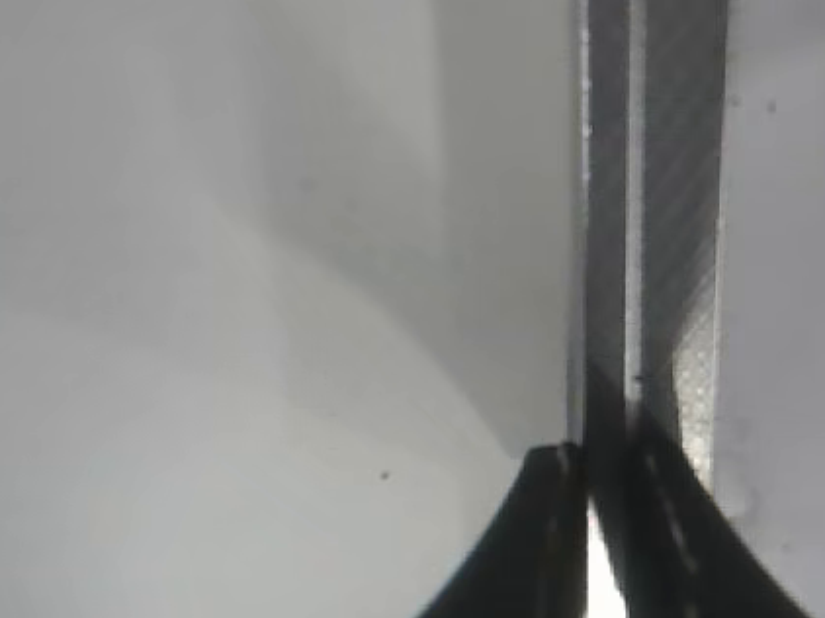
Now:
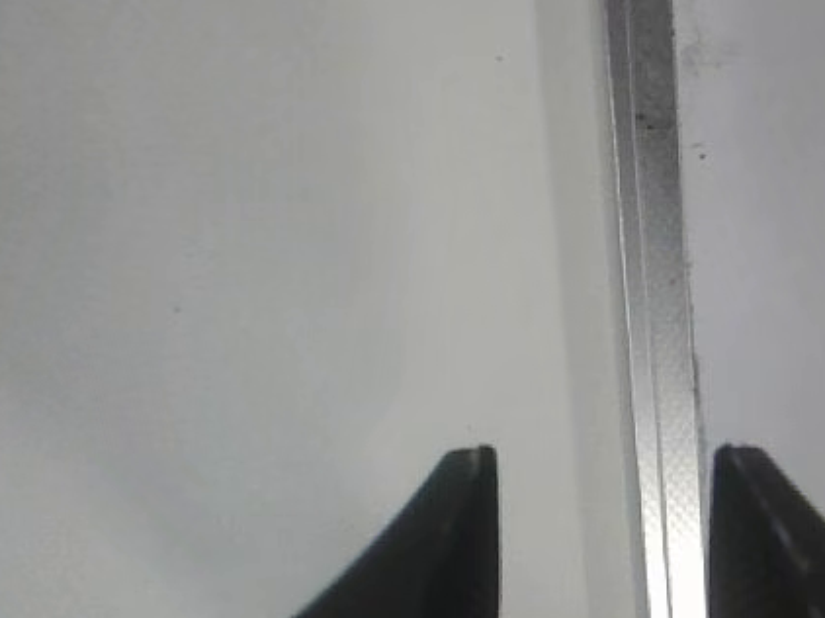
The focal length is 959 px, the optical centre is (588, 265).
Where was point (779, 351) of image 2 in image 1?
out of view
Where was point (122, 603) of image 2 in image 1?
out of view
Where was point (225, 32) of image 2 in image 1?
out of view
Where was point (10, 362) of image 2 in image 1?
out of view
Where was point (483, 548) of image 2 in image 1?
on the gripper
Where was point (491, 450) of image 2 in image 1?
on the gripper
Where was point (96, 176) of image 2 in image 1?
out of view
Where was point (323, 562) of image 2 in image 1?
out of view
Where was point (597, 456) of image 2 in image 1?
out of view
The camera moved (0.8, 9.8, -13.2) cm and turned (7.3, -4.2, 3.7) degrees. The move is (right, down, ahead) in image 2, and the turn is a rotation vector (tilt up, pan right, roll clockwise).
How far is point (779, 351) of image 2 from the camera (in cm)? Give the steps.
Same point in image 1: out of view, so can't triangulate
Depth: about 30.0 cm
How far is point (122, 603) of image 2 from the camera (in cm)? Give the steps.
Same point in image 1: out of view, so can't triangulate
Depth: about 31.3 cm
